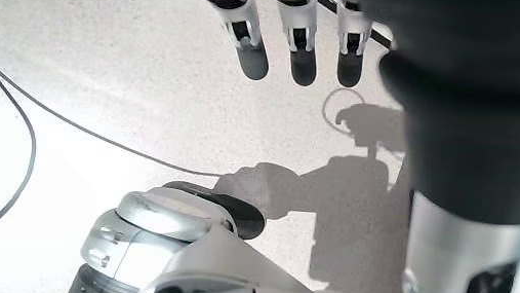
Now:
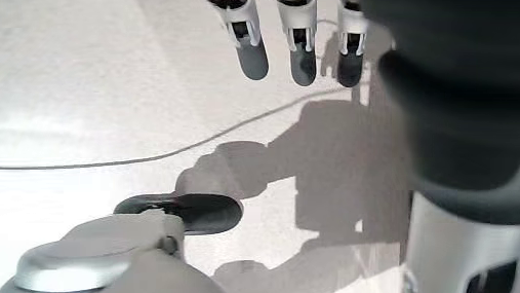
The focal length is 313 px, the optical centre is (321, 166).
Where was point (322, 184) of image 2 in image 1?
[341, 227]
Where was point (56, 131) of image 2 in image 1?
[141, 107]
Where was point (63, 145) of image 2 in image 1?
[141, 120]
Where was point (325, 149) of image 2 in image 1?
[353, 196]
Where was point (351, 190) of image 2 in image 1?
[365, 242]
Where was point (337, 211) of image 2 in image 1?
[347, 257]
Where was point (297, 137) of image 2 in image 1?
[332, 176]
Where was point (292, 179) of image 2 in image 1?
[316, 213]
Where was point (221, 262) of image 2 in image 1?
hidden
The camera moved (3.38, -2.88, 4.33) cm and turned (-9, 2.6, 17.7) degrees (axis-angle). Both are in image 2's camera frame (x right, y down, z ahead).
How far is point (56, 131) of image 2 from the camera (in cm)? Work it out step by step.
Same point in image 1: (141, 107)
Lens distortion: too large to triangulate
Depth by eye ~ 49.0 cm
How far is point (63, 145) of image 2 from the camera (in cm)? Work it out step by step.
Same point in image 1: (141, 120)
Lens distortion: small
Without the rotation = (141, 120) rotated by (9, -2.6, -17.7) degrees = (104, 130)
Parallax in x = 104 - 63 = 41 px
Pixels from centre = 104 - 321 = -217 px
Depth = (focal length * move right - pixels from centre * move ahead) / parallax = (313 * 3.38 - (-217) * 4.33) / 41 = (1057.94 - (-939.61)) / 41 = 1997.55 / 41 = 48.7 cm
